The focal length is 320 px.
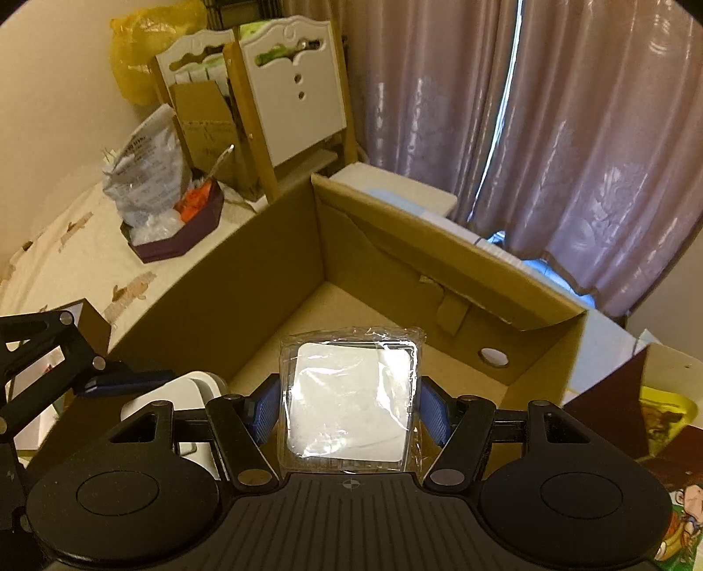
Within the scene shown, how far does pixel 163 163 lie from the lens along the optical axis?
0.717m

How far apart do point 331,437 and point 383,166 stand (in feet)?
4.759

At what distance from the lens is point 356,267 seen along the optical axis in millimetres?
270

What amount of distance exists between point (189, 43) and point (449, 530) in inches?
49.82

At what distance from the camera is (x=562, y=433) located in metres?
0.070

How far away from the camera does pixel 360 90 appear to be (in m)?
1.165

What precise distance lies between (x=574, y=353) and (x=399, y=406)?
100 millimetres

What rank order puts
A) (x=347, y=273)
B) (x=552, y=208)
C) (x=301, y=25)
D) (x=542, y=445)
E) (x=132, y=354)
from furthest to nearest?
(x=552, y=208) > (x=301, y=25) > (x=347, y=273) > (x=132, y=354) > (x=542, y=445)

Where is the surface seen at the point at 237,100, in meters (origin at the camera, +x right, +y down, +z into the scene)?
(-0.269, -0.480, 0.638)

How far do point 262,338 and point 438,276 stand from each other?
16.1cm

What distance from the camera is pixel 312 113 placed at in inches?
31.58

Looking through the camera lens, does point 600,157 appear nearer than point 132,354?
No

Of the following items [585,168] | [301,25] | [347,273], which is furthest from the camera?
[585,168]

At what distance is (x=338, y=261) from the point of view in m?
0.282

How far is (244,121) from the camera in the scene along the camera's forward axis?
0.680 m

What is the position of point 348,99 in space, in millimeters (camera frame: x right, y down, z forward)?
(-8, -633, 877)

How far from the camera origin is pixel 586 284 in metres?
1.127

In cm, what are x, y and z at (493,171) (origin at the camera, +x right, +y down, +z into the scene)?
(54.2, -50.3, 109.6)

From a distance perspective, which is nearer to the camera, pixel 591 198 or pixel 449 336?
pixel 449 336

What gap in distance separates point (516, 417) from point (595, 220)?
4.074ft

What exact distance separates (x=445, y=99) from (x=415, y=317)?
110.3cm

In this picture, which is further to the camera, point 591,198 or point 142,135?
point 591,198

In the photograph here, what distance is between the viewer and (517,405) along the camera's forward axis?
0.641 ft
